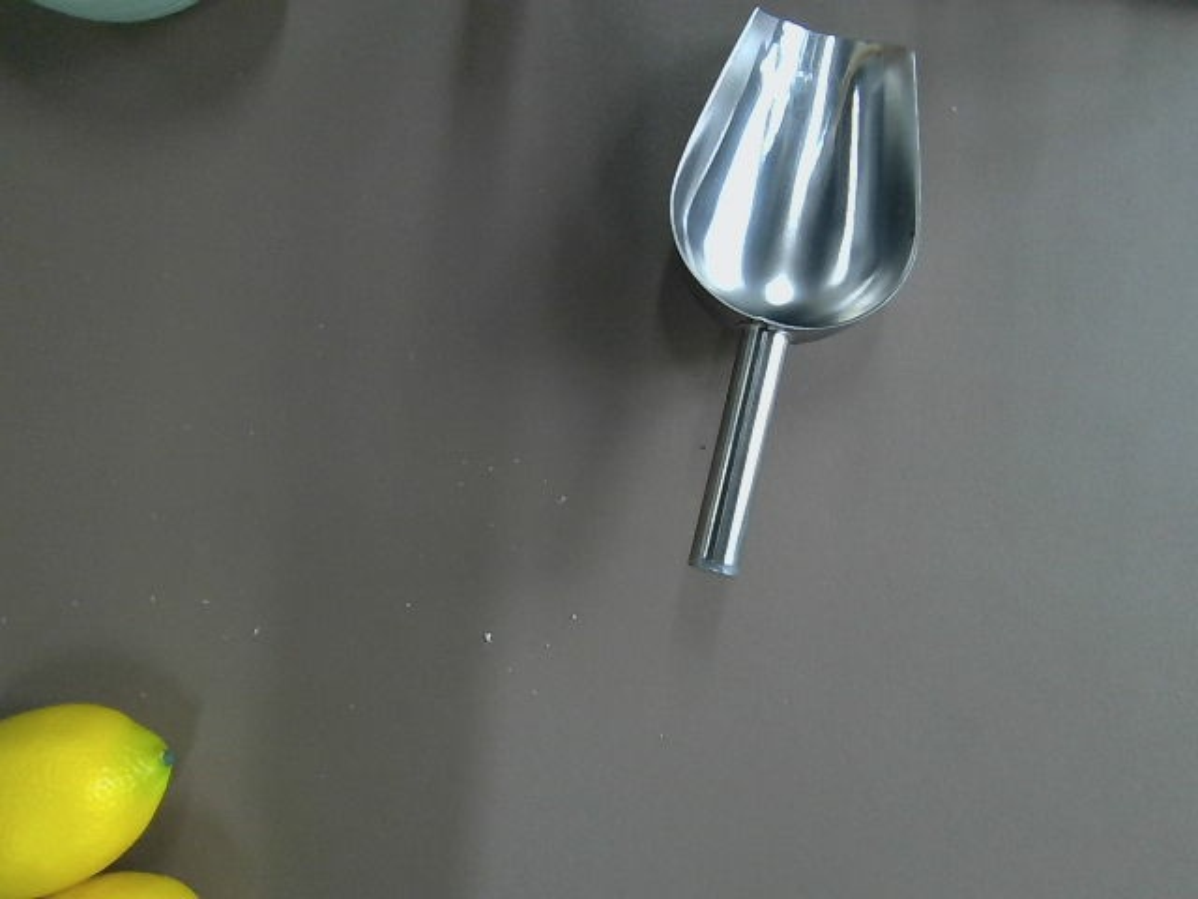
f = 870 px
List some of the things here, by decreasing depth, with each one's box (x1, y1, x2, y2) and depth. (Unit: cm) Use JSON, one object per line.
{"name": "metal scoop", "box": [670, 9, 919, 575], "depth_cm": 35.6}
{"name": "yellow lemon", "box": [0, 704, 174, 899], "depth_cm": 31.0}

